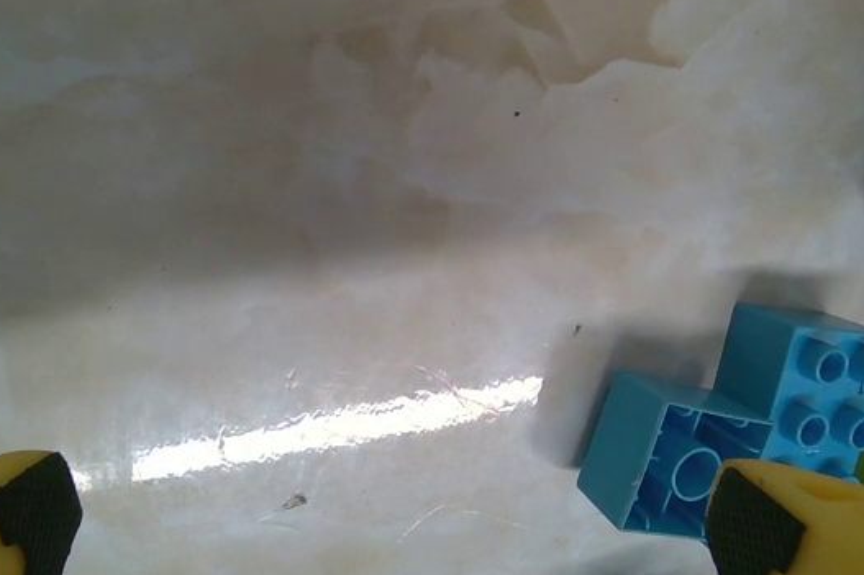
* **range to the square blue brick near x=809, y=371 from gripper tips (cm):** 11.2
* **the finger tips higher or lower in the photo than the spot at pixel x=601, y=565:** higher
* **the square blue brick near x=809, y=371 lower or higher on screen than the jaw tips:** higher
